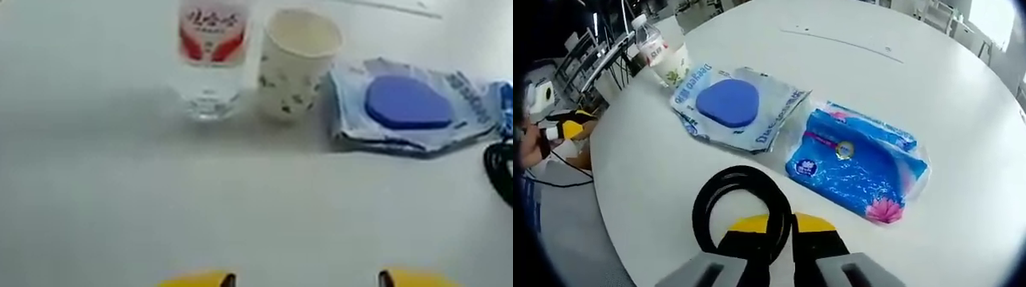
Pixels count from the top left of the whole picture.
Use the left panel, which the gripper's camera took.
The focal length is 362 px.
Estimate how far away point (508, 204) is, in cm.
30.8
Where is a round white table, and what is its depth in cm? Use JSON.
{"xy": [58, 188], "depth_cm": 20.7}
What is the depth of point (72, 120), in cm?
25.1
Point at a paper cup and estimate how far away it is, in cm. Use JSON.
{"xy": [298, 60], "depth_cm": 26.2}
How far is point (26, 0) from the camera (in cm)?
35.4
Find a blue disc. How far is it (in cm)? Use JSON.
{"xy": [409, 105], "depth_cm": 36.3}
